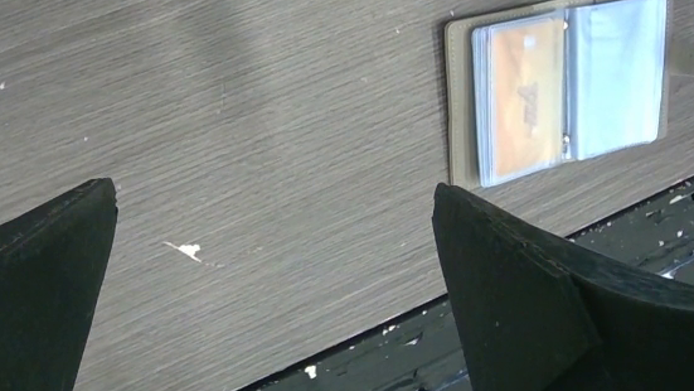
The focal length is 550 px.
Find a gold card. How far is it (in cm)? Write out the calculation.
Position in the image: (528, 43)
Opposite edges: (526, 23), (531, 169)
Size in pixels = √((531 - 526)² + (169 - 23)²) = 146 px
True size ≈ 8.9 cm
Distance from the camera = focal length · true size / size in pixels = 550 · 8.9 / 146 = 33.5 cm
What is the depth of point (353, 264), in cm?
33.0
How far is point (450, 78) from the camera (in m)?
0.312
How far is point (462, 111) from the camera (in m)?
0.319
